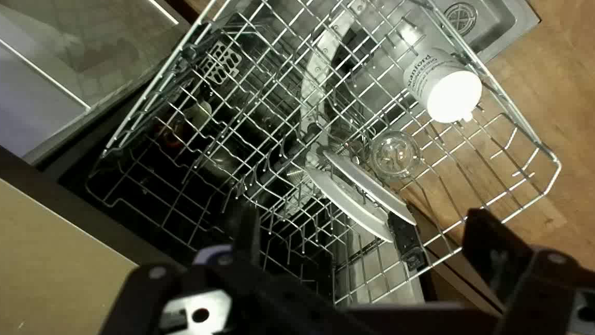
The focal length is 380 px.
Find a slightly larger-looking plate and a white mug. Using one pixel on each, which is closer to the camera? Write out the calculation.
Slightly larger-looking plate: at (363, 211), depth: about 61.1 cm
White mug: at (443, 86), depth: about 53.8 cm
Compare the depths: 53.8 < 61.1
Closer to the camera: white mug
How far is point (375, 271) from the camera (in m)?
0.741
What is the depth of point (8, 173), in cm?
42.6
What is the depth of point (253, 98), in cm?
68.3
